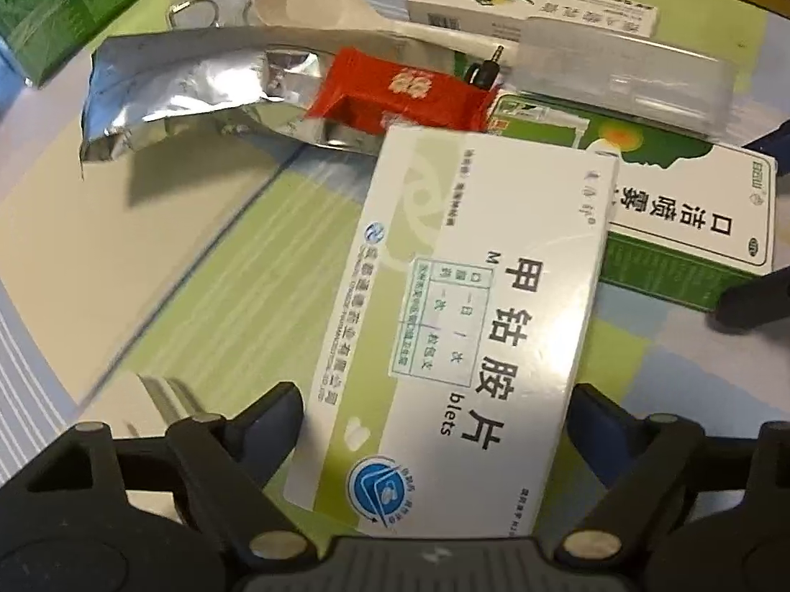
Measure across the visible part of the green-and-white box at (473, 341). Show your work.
Physical size ~ 6.7 cm
Endpoints: (335, 308), (575, 365)
Size in pixels = sqrt((575 - 335)**2 + (365 - 308)**2) = 247 px
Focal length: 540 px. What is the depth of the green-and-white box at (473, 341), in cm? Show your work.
Depth = focal length * physical size / size in pixels = 540 * 6.7 / 247 = 14.6 cm
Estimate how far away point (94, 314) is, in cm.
21.3
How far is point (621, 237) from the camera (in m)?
0.165
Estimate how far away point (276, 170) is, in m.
0.240
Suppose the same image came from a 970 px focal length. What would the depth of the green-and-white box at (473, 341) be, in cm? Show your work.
Depth = focal length * physical size / size in pixels = 970 * 6.7 / 247 = 26.3 cm
